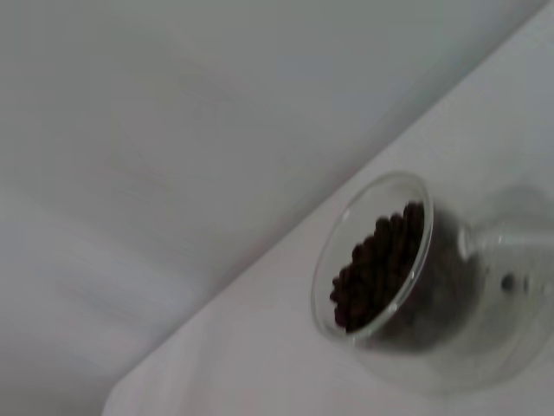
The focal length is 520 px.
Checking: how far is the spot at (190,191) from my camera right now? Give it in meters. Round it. It's 0.53 meters away.
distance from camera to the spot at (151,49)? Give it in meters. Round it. Approximately 0.42 meters.
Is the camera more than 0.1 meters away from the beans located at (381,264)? Yes
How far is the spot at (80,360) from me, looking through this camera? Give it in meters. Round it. 0.82 meters.
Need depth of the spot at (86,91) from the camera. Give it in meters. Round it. Roughly 0.45 meters.
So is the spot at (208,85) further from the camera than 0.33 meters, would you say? Yes
